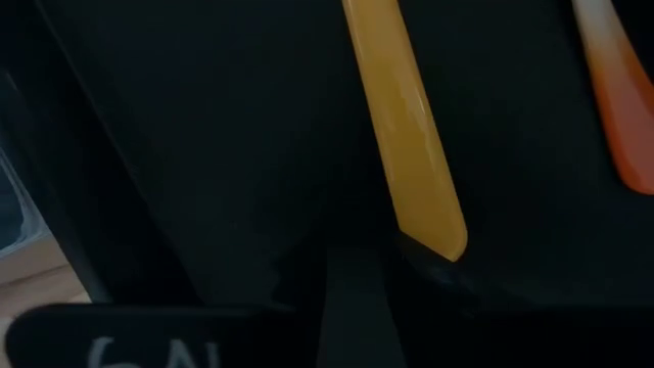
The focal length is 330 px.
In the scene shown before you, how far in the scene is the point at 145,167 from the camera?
11.7 cm

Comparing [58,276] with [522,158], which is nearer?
[522,158]

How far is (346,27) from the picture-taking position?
100 millimetres

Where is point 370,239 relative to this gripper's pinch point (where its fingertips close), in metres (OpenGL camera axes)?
(0.004, 0.001, -0.002)

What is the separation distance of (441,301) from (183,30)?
0.360 ft

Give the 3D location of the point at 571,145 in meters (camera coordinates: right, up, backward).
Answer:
(0.072, 0.012, -0.097)

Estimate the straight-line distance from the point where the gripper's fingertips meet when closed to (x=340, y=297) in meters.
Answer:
0.02

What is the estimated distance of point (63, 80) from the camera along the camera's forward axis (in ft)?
0.37

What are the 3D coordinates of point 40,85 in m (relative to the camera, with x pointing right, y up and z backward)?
(-0.094, 0.033, -0.106)

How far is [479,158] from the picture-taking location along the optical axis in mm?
101

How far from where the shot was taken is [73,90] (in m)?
0.11

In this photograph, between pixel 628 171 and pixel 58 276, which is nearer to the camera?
pixel 628 171

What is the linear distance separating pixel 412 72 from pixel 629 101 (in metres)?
0.06

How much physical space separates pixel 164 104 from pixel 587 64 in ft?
0.43

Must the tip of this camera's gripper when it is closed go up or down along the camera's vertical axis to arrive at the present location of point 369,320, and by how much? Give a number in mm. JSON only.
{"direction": "down", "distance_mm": 28}

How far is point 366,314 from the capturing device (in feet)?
0.38

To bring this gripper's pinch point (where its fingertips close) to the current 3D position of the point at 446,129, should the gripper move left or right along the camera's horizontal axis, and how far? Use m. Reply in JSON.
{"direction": "right", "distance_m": 0.025}

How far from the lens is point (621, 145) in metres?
0.09

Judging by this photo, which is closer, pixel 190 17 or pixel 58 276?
pixel 190 17

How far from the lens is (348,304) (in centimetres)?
11.6

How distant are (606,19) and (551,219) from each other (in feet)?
0.18

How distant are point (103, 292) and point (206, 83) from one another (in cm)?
7.3

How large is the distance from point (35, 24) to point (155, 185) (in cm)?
6.6

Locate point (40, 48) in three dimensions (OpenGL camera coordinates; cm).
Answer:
(-9.6, 4.6, -10.9)

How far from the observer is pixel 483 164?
0.10 meters
